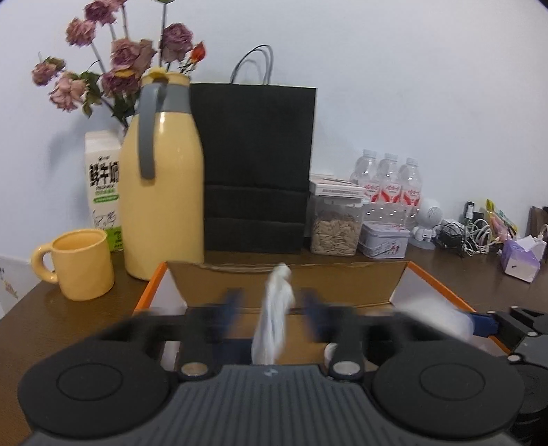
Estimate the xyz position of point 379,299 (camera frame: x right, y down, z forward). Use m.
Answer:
(0.154, 0.110, 0.344)

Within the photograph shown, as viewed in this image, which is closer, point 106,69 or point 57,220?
point 106,69

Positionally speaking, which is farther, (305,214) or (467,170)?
(467,170)

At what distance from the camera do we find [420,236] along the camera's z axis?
0.622 m

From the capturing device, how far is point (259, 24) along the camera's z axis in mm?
480

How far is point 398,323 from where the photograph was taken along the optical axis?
3.23 inches

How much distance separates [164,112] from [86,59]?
458 mm

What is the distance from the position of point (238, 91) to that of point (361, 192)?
11.78 inches

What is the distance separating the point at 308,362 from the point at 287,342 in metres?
0.038

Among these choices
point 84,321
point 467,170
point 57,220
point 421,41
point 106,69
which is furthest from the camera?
point 467,170

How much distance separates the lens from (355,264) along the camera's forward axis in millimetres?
319

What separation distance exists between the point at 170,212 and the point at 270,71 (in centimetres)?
39.9

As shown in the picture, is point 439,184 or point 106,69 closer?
point 106,69

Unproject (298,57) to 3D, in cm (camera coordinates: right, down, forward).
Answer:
(5.9, -38.6, 51.4)

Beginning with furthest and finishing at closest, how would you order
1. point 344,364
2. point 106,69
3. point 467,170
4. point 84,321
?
point 467,170
point 106,69
point 84,321
point 344,364

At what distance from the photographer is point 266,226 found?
49.9 cm

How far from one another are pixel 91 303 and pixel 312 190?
406 mm

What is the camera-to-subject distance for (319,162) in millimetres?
593

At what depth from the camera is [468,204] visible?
641mm

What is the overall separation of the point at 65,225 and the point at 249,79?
0.637m

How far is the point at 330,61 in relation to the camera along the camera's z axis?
0.522 metres

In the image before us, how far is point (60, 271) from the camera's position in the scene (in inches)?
10.27

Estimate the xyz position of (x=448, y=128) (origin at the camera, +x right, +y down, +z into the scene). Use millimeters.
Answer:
(505, -276, 589)
